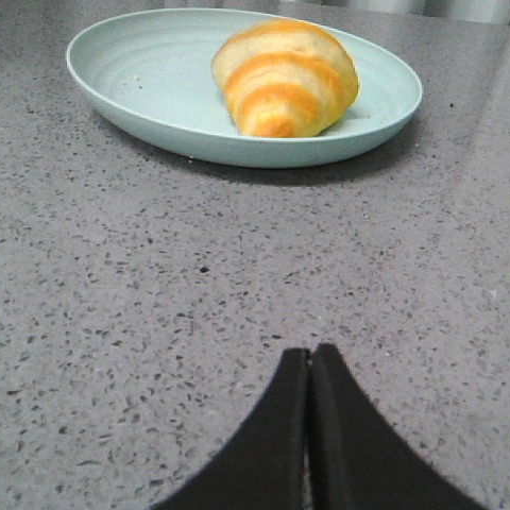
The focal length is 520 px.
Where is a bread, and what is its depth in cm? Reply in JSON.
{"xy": [285, 77], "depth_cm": 26.7}
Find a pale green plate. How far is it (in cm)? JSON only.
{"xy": [140, 64], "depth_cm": 33.8}
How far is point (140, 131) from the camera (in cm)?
25.2
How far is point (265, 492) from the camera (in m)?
0.064
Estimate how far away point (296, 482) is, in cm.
6.6
